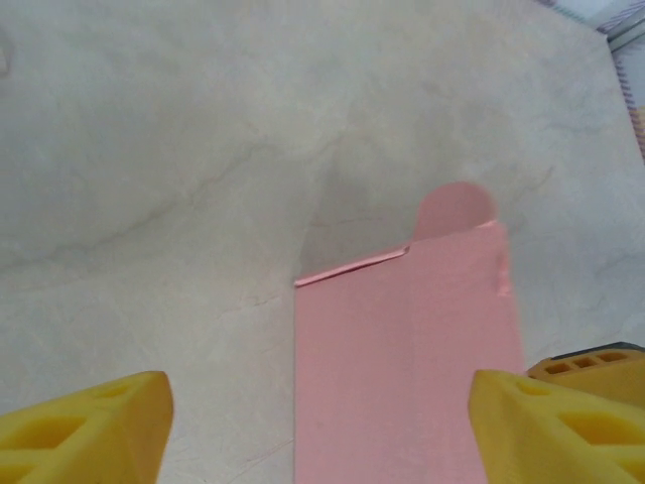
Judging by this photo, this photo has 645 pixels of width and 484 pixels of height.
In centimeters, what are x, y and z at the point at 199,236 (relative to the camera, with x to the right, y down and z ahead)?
(-6.8, -0.4, 22.9)

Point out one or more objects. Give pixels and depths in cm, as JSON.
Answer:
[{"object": "flat pink panel", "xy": [403, 353], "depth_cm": 16.5}]

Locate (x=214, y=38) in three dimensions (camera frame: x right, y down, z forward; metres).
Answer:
(-0.070, -0.139, 0.266)

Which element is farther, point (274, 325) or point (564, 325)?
point (564, 325)

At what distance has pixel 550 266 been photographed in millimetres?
389

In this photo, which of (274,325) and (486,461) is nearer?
(486,461)

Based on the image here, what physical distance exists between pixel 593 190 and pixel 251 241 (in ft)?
1.44

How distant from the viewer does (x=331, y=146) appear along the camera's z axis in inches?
11.51

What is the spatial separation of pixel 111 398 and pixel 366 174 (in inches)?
9.93

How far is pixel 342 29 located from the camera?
0.33m

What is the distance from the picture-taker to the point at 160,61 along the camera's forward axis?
0.801 feet

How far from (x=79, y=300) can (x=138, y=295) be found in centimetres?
2.7

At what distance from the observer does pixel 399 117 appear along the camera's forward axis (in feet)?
1.10

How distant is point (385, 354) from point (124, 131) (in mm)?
186

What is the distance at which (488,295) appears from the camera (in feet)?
0.45

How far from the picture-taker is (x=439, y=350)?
15.0 cm

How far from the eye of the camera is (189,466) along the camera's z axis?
0.649 feet

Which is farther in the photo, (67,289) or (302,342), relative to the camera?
(302,342)
